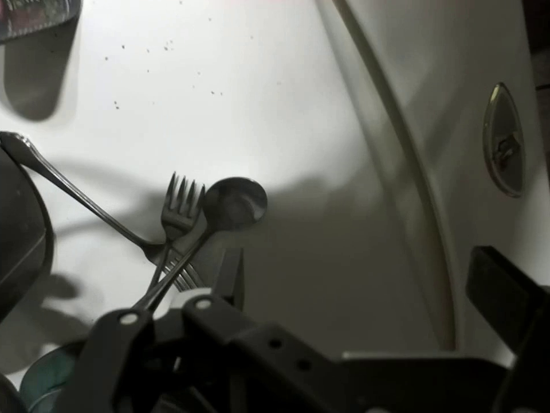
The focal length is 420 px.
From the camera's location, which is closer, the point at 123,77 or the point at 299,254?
the point at 123,77

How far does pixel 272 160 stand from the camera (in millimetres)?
270

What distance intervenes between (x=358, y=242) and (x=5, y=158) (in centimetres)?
24.0

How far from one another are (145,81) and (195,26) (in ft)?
0.148

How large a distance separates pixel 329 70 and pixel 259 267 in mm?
150

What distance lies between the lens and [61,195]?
299mm

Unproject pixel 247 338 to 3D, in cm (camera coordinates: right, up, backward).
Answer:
(-0.6, -2.9, -9.3)

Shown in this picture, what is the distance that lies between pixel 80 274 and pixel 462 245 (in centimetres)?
29.5

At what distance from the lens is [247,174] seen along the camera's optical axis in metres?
0.277

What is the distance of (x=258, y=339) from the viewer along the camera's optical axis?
92mm

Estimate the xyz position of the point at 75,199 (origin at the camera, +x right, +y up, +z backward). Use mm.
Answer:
(-139, 5, -295)

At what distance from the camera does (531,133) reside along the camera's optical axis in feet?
1.015

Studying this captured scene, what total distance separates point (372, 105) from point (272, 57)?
2.63 inches

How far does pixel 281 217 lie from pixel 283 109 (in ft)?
0.251

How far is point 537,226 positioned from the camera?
0.337 metres

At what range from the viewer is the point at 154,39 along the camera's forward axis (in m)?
0.240

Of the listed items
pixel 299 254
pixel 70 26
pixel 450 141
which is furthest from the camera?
pixel 299 254

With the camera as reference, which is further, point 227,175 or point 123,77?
point 227,175

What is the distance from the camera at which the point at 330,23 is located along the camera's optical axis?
0.758ft

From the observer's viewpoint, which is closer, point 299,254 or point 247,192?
point 247,192

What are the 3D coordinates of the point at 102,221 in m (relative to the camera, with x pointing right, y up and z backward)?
(-0.125, -0.011, -0.307)

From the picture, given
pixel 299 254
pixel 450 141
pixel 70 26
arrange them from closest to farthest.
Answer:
pixel 70 26
pixel 450 141
pixel 299 254

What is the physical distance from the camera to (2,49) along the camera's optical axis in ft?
0.820
